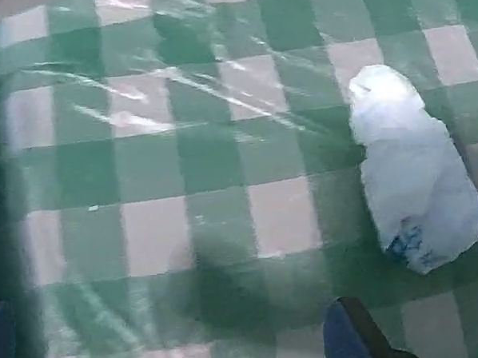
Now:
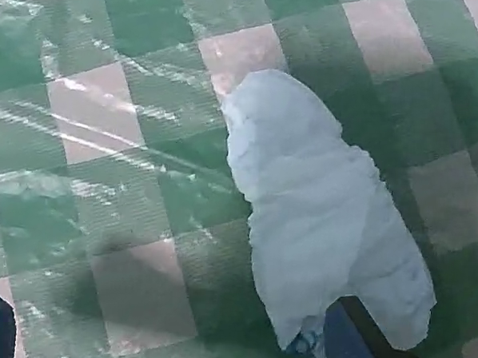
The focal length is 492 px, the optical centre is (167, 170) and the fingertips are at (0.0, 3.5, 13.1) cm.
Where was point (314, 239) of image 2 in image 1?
[411, 165]
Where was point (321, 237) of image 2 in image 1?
[416, 164]
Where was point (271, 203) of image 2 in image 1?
[382, 145]
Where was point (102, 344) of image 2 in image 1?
[253, 248]
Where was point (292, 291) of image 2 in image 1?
[394, 200]
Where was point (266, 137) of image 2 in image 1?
[380, 104]
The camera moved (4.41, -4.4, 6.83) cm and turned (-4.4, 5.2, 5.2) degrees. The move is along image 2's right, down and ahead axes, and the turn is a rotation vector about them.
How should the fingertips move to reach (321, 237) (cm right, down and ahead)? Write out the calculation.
In image 1: (416, 164)
Lens distortion: large, but it has little effect on this depth
Corrected for the turn = (416, 164) rotated by (4.4, -5.2, -5.2) degrees = (360, 107)
Shift in y = 107 - 237 = -130 px
Pixels from centre = 107 - 170 = -63 px
Depth = (focal length * move down - pixels from centre * move ahead) / shift = (492 * (-4.4) - (-63) * 6.83) / (-130) = (-2164.8 - (-430.29)) / (-130) = -1734.51 / (-130) = 13.3 cm
Right of the camera ~ 4.4 cm
Down from the camera ~ 1.9 cm
From the fingertips = (right, down, depth) - fingertips = (4.4, 1.9, 13.3) - (0.0, 3.5, 13.1) = (4.4, -1.6, 0.2) cm
Between the fingers? maybe
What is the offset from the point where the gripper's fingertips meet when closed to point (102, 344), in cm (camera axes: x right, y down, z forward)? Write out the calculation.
In image 1: (253, 248)
Lens distortion: small
Corrected for the turn = (253, 248) rotated by (4.4, -5.2, -5.2) degrees = (212, 203)
Shift in y = 203 - 344 = -141 px
Pixels from centre = 203 - 170 = 33 px
Depth = (focal length * move down - pixels from centre * move ahead) / shift = (492 * (-4.4) - 33 * 6.83) / (-141) = (-2164.8 - 225.39) / (-141) = -2390.19 / (-141) = 17.0 cm
Right of the camera ~ -2.3 cm
Down from the camera ~ 6.3 cm
From the fingertips = (right, down, depth) - fingertips = (-2.3, 6.3, 17.0) - (0.0, 3.5, 13.1) = (-2.3, 2.8, 3.9) cm
Between the fingers? no
